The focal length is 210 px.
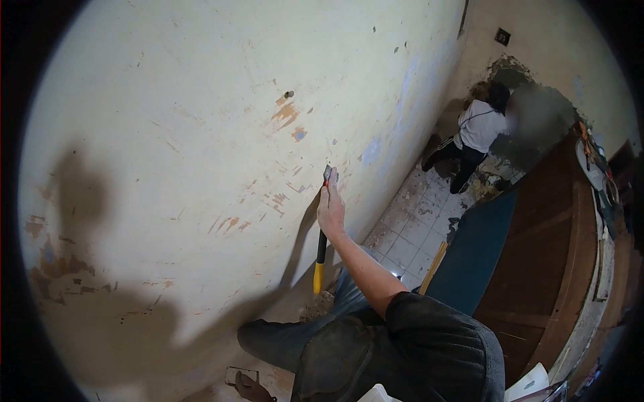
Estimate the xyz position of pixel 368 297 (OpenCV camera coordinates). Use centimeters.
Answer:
(7.8, 20.9, 41.6)

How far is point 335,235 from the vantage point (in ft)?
1.56

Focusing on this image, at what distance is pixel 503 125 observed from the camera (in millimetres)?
1362

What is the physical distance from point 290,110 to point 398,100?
1.737 ft

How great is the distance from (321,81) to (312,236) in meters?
0.52

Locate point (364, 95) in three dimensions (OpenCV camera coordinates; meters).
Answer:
(0.069, -0.243, 0.419)

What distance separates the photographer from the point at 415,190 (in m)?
2.66

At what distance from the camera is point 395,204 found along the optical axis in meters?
2.62

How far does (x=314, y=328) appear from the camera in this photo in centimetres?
52.7

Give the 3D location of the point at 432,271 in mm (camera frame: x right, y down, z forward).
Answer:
(1206, 851, 2223)

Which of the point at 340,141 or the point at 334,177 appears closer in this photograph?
the point at 340,141

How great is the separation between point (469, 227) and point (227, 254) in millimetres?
2336

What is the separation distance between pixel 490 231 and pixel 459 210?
3.620 feet

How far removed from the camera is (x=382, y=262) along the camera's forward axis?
236.6 cm

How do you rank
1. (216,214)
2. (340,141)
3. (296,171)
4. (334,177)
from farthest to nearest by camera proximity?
(334,177) > (340,141) > (296,171) > (216,214)

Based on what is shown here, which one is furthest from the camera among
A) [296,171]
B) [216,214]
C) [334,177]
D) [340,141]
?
[334,177]

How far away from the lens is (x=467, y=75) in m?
1.61

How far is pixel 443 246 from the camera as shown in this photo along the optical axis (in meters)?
2.28

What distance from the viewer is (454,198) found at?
2.62 metres

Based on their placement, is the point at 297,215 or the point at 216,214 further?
the point at 297,215

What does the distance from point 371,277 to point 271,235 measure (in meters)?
0.24

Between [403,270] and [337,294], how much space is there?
1.93m

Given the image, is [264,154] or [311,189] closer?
[264,154]
